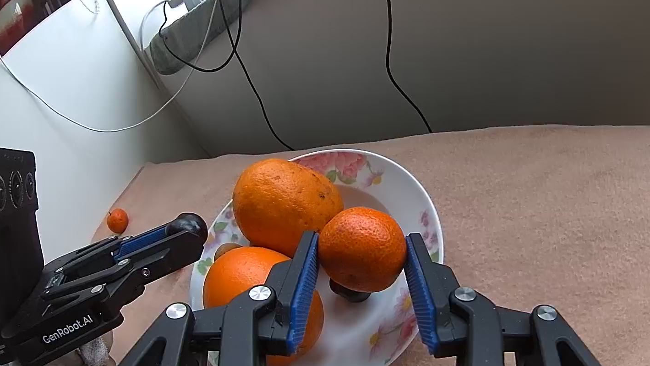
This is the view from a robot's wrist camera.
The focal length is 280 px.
what is distance of the floral white plate at (363, 337) to the camera
(Unit: inches) No need to be exact. Tell me briefly. Roughly 5 in.
Test: the tiny orange fruit at (363, 250) width greater than 2 in? Nope
What depth does the camera see the tiny orange fruit at (363, 250) at in inches? No need to be exact. Tell me briefly. Roughly 4 in.
